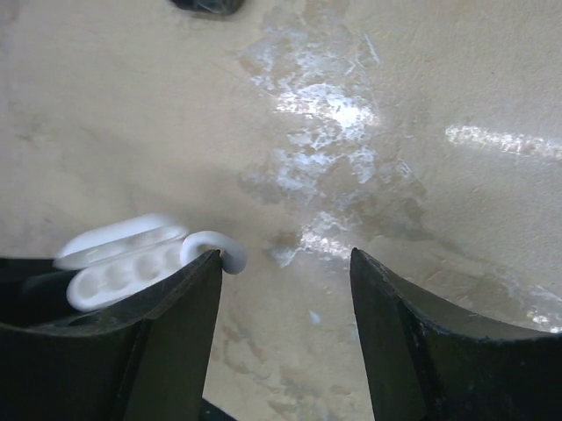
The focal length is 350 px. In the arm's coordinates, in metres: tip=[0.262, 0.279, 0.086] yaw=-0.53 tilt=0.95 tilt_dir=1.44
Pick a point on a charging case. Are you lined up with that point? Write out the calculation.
Charging case: pixel (124, 258)
Where the gripper would land if lowered straight down: (343, 241)
Error right in the image ≈ -0.092 m
Error up in the image ≈ -0.005 m
Image right, in the arm's axes = (cos(yaw), sin(yaw)) = (cos(-0.53), sin(-0.53)) = (0.863, -0.506)
Image up, in the arm's axes = (-sin(yaw), cos(yaw)) = (0.506, 0.863)
Move = error right * image right + error up * image up = -0.092 * (0.863, -0.506) + (-0.005) * (0.506, 0.863) = (-0.082, 0.042) m
New position = tip + move = (0.262, 0.279) + (-0.082, 0.042) = (0.180, 0.321) m
Length of the move = sqrt((-0.082)^2 + 0.042^2) = 0.092 m
Lined up (within 0.02 m)? 0.092 >= 0.02, so no
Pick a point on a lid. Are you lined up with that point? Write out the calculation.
Lid: pixel (102, 245)
Where the gripper would land if lowered straight down: (343, 241)
Error right in the image ≈ -0.090 m
Error up in the image ≈ 0.003 m
Image right, in the arm's axes = (cos(yaw), sin(yaw)) = (cos(-0.53), sin(-0.53)) = (0.863, -0.506)
Image up, in the arm's axes = (-sin(yaw), cos(yaw)) = (0.506, 0.863)
Move = error right * image right + error up * image up = -0.090 * (0.863, -0.506) + 0.003 * (0.506, 0.863) = (-0.076, 0.048) m
New position = tip + move = (0.262, 0.279) + (-0.076, 0.048) = (0.186, 0.327) m
Length of the move = sqrt((-0.076)^2 + 0.048^2) = 0.090 m
Lined up (within 0.02 m)? 0.090 >= 0.02, so no
